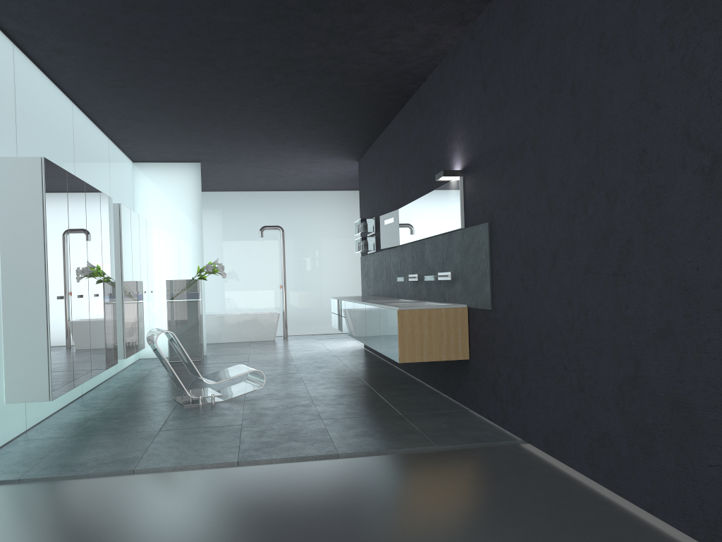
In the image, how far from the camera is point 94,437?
573 centimetres

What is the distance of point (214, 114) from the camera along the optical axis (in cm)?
888

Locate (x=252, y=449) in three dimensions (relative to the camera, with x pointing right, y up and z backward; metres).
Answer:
(-0.89, -1.36, -5.16)

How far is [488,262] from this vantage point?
5.72 meters

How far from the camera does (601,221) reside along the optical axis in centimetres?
389

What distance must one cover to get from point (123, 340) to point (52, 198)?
3463mm

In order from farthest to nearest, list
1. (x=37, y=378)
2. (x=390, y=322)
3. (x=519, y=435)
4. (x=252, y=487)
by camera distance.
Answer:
(x=390, y=322) → (x=37, y=378) → (x=519, y=435) → (x=252, y=487)

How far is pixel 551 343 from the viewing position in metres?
4.59

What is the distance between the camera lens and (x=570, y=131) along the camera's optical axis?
13.8 feet

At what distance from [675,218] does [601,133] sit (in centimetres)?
88

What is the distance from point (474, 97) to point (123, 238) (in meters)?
5.52

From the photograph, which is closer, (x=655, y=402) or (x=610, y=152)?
(x=655, y=402)

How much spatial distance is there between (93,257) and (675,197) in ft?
20.5

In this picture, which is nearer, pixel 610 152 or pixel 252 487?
pixel 610 152

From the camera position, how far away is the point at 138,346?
985 centimetres

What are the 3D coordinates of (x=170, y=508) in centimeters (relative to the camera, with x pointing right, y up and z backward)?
(-119, -139, -389)

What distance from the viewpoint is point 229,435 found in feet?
18.5

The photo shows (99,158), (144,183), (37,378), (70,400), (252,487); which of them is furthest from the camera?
(144,183)

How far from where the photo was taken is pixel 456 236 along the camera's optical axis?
21.7ft

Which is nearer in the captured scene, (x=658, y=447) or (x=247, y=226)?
(x=658, y=447)

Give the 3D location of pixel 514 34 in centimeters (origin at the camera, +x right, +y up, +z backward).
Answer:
(124, 203, -506)

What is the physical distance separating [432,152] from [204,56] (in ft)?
9.12

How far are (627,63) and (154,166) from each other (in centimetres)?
1016
